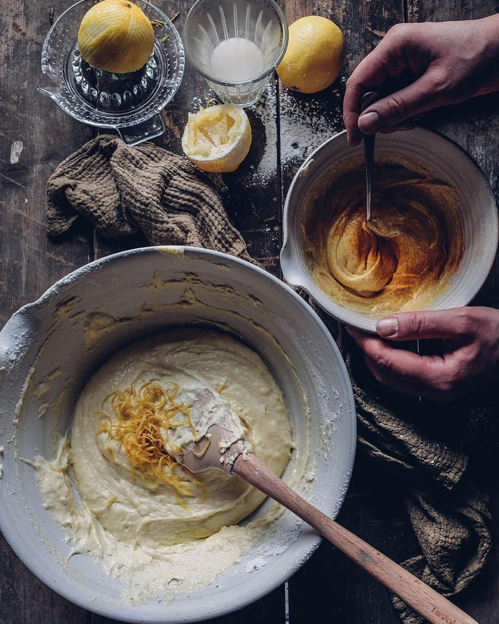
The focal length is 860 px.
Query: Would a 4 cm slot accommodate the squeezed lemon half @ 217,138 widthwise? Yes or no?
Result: No.
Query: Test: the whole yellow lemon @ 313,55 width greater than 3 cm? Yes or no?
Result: Yes.
